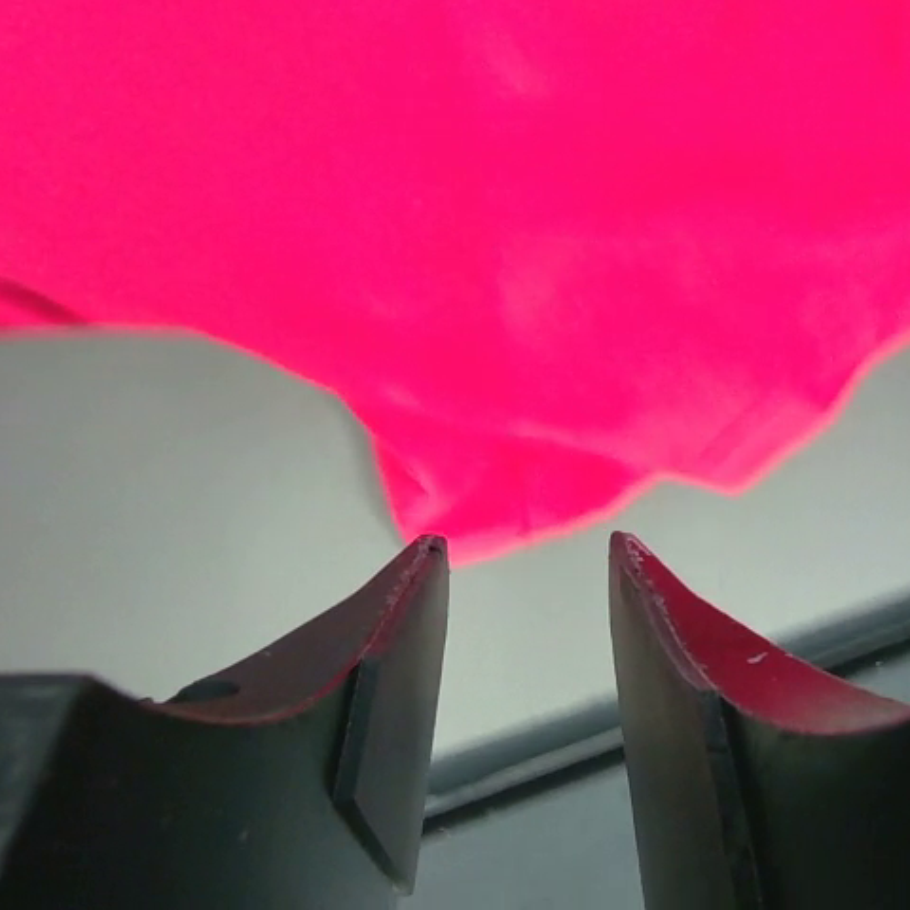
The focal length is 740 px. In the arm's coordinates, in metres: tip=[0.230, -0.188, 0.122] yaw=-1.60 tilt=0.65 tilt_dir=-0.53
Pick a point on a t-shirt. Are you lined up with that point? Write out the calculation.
T-shirt: at (531, 249)
Going straight down, the gripper lands at: (429, 431)
Gap right in the picture ~ 0.029 m
Gap up in the picture ~ 0.056 m
Picture right, in the arm's axes = (cos(yaw), sin(yaw)) = (cos(-1.60), sin(-1.60)) = (-0.029, -1.000)
Picture up, in the arm's axes = (-sin(yaw), cos(yaw)) = (1.000, -0.029)
Move = gap right * picture right + gap up * picture up = 0.029 * (-0.029, -1.000) + 0.056 * (1.000, -0.029) = (0.055, -0.031) m
Goal = tip + move = (0.230, -0.188) + (0.055, -0.031) = (0.285, -0.219) m
Length of the move = sqrt(0.055**2 + (-0.031)**2) = 0.063 m
Lined up (within 0.02 m)? 0.063 >= 0.02, so no
